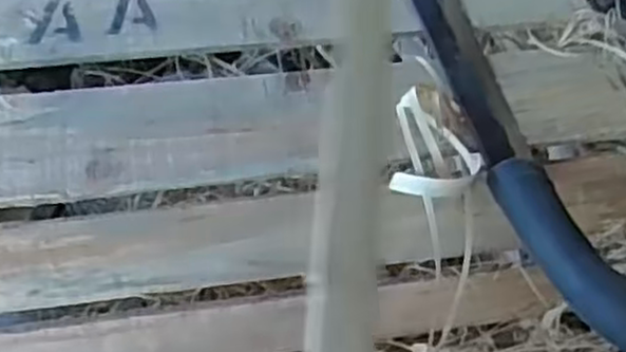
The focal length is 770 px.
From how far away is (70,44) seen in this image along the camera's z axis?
0.55 metres

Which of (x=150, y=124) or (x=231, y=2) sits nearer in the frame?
(x=150, y=124)

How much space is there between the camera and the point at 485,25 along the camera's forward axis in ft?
1.96

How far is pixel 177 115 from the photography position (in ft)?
1.69

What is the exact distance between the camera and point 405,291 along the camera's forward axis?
62.3cm

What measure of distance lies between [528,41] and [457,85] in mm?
85

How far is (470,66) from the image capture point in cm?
55.5

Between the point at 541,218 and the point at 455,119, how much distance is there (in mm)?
95

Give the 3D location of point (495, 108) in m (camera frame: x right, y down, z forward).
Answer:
(0.122, -0.045, 0.526)

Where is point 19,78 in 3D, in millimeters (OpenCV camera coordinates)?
(-418, -138, 1082)

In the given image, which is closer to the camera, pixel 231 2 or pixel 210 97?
pixel 210 97

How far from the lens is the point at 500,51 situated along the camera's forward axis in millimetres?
578

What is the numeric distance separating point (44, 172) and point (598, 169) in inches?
14.58

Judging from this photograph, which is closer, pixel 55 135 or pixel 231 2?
pixel 55 135

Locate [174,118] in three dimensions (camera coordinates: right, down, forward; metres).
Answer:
(-0.093, -0.038, 0.512)

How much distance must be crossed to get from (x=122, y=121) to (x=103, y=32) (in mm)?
89

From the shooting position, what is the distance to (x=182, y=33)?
0.57m

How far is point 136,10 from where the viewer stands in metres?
0.58

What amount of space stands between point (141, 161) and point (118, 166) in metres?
0.01

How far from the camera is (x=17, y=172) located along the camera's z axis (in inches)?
18.67

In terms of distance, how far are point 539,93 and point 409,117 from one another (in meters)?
0.12
